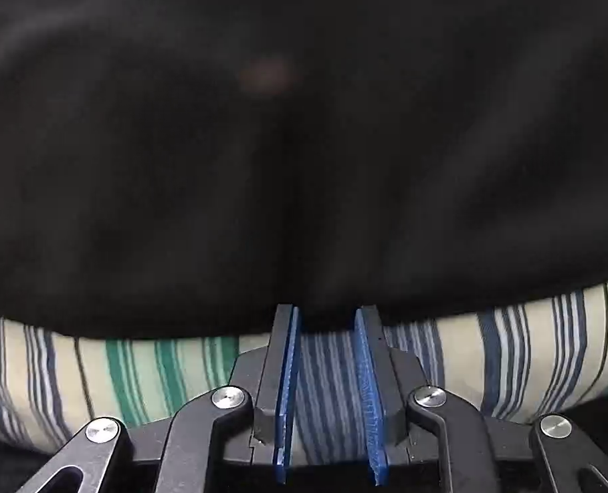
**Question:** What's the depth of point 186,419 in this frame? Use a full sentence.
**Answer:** Point 186,419 is at a depth of 7.5 centimeters.

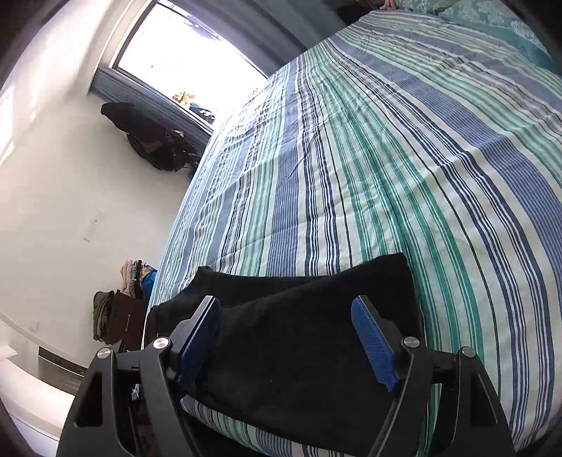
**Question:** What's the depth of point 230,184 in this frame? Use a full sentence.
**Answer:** Point 230,184 is at a depth of 60.2 centimeters.

